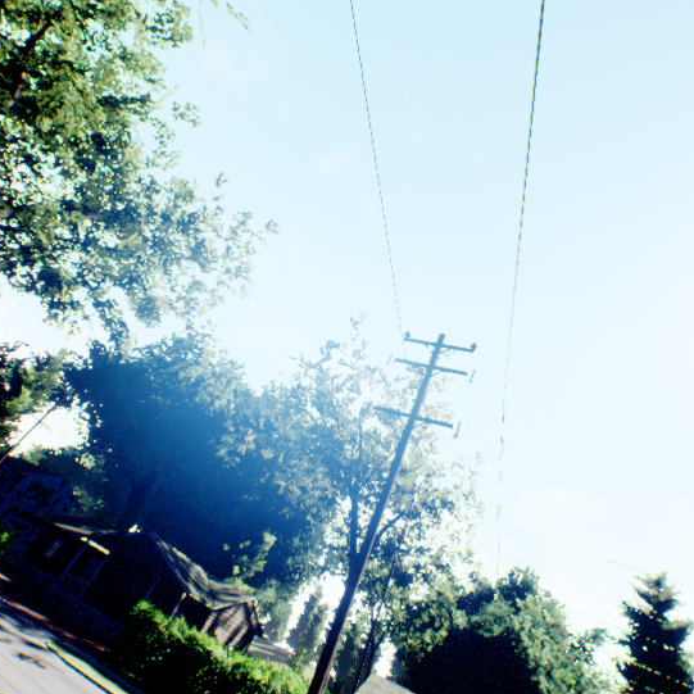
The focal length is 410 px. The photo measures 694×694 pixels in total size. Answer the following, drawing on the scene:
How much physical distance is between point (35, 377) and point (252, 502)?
98.1ft

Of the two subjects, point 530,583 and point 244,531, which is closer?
point 244,531

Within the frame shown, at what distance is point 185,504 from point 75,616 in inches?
1305

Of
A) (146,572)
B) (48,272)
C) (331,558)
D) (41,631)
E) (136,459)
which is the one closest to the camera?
(48,272)

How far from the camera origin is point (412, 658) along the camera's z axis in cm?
5922

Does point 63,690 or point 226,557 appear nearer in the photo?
point 63,690

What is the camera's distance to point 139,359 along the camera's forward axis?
69.2m

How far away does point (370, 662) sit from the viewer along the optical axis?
45.2m

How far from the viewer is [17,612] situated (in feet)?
70.3

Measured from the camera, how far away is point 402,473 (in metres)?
31.6

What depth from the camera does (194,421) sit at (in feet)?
199

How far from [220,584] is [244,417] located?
26522 millimetres

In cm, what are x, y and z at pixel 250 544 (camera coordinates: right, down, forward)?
(-1348, 2764, 5730)

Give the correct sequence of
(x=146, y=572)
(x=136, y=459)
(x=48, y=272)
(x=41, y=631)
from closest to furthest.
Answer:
(x=48, y=272) → (x=41, y=631) → (x=146, y=572) → (x=136, y=459)

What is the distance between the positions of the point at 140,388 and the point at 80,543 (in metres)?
23.7

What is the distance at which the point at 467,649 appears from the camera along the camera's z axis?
52.8 m

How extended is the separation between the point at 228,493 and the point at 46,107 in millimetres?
48492

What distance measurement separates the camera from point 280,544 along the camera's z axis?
62643mm

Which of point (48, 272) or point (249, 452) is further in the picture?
point (249, 452)

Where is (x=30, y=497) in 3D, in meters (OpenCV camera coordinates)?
(-44.44, 21.10, 57.75)

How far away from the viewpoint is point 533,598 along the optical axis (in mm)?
72651

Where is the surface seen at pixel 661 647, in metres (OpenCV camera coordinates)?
(27.50, 26.35, 35.71)

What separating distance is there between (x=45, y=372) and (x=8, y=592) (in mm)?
23798
